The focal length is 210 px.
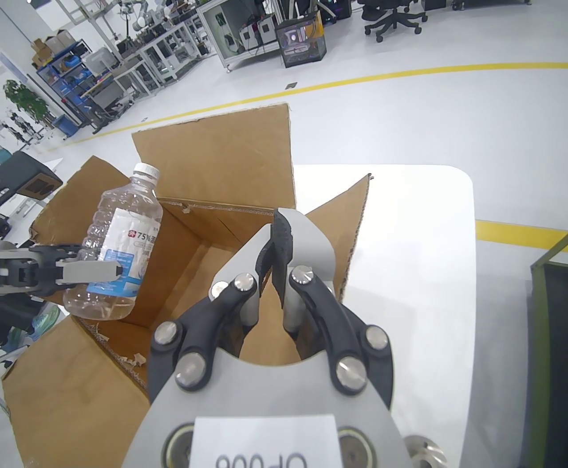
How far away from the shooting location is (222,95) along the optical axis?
9.001 ft

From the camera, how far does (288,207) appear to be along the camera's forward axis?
260 mm

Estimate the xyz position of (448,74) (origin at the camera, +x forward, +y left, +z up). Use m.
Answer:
(1.483, -1.302, 1.147)

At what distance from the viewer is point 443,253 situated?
0.32 meters

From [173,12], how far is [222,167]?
5.55 m

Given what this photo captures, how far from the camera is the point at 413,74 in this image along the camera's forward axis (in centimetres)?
162.8

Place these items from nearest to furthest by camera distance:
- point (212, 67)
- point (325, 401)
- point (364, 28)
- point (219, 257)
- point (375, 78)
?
point (325, 401), point (219, 257), point (375, 78), point (364, 28), point (212, 67)

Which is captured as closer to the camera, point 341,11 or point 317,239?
point 317,239

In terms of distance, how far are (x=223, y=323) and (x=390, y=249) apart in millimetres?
345

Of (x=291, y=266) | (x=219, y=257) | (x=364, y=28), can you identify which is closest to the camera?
(x=291, y=266)

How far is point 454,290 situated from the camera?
11.22 inches

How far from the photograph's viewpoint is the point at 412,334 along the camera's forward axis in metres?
0.28

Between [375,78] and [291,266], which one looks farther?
[375,78]

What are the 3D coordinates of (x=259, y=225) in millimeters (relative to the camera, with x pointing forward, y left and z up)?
(320, 27, 0)

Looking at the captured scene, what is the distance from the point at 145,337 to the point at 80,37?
652.0cm

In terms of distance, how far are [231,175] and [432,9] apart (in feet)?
11.90

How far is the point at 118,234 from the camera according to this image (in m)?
0.22

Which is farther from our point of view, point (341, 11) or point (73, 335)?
point (341, 11)

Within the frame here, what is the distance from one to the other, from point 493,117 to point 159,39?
195.16 inches

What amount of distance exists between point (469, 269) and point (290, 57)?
295.6cm

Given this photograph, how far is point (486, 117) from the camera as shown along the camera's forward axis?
1.16m

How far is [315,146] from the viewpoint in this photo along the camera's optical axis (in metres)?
1.55

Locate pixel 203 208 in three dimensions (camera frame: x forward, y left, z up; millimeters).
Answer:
(348, 122, 28)
